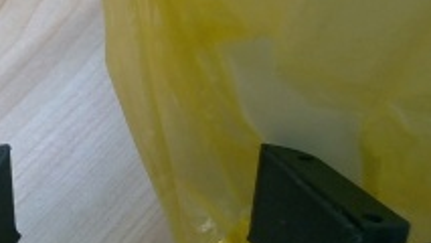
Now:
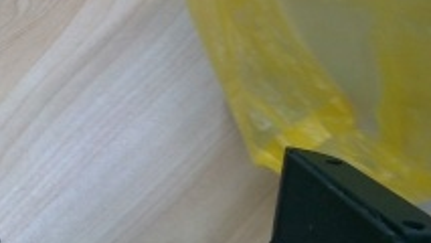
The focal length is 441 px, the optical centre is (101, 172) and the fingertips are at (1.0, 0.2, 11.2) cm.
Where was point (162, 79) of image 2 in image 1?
[86, 120]
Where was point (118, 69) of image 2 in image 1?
[32, 106]
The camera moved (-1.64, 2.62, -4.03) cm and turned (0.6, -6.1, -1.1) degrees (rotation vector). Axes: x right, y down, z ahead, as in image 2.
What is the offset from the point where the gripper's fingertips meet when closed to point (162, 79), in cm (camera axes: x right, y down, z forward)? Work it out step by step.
Same point in image 1: (86, 120)
Lens distortion: small
Corrected for the turn = (86, 120) rotated by (-0.6, 6.1, 1.1) degrees = (134, 125)
Parallax in y = 125 - 79 = 46 px
Pixels from centre = 125 - 172 = -47 px
Depth = (focal length * move down - pixels from centre * move ahead) / parallax = (441 * 2.62 - (-47) * (-4.03)) / 46 = (1155.42 - 189.41) / 46 = 966.01 / 46 = 21.0 cm
Right of the camera = (x - centre x) * depth / focal length = (162 - 101) * 21.0 / 441 = 2.9 cm
Down from the camera = (y - centre y) * depth / focal length = (79 - 172) * 21.0 / 441 = -4.4 cm
Offset = (right, down, depth) - fingertips = (2.9, -4.4, 21.0) - (1.0, 0.2, 11.2) = (1.9, -4.6, 9.8) cm
Between the fingers? no
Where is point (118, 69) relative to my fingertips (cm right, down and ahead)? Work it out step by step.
Same point in image 1: (32, 106)
Lens distortion: small
Corrected for the turn = (32, 106) rotated by (-0.6, 6.1, 1.1) degrees = (81, 111)
Parallax in y = 111 - 69 = 42 px
Pixels from centre = 111 - 172 = -61 px
Depth = (focal length * move down - pixels from centre * move ahead) / parallax = (441 * 2.62 - (-61) * (-4.03)) / 42 = (1155.42 - 245.83) / 42 = 909.59 / 42 = 21.7 cm
Right of the camera = (x - centre x) * depth / focal length = (118 - 101) * 21.7 / 441 = 0.8 cm
Down from the camera = (y - centre y) * depth / focal length = (69 - 172) * 21.7 / 441 = -5.1 cm
Offset = (right, down, depth) - fingertips = (0.8, -5.1, 21.7) - (1.0, 0.2, 11.2) = (-0.2, -5.3, 10.5) cm
Between the fingers? no
